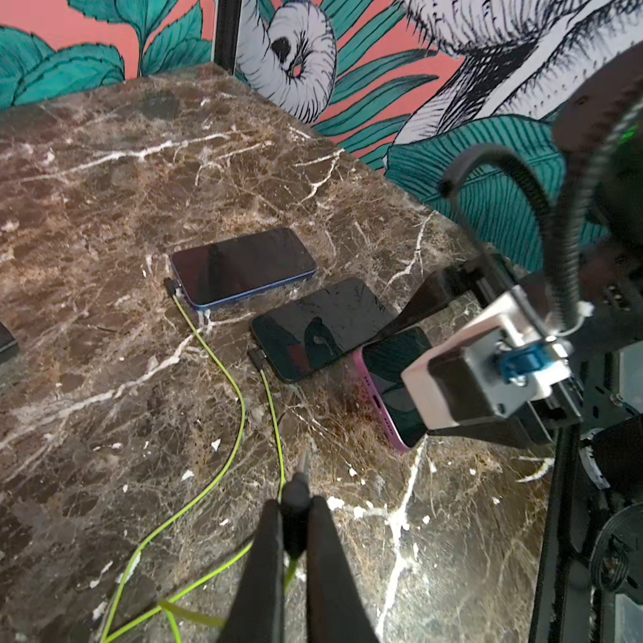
> For a two-finger grasp, how wide is the black phone near <306, 333> (centimeters)? Number only.
7.1
> How long is the blue-edged phone near <224, 271> (centimeters)? Number only.
14.5
> The purple phone near <384, 389> vs the blue-edged phone near <224, 271>, which is nearer the lens?
purple phone
